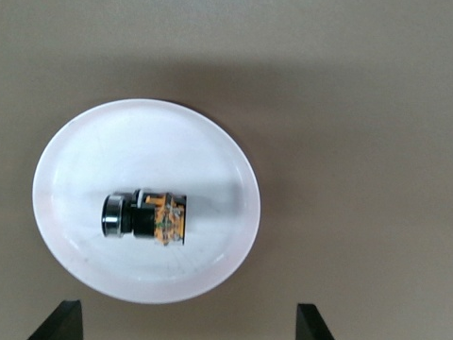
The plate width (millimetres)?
183 mm
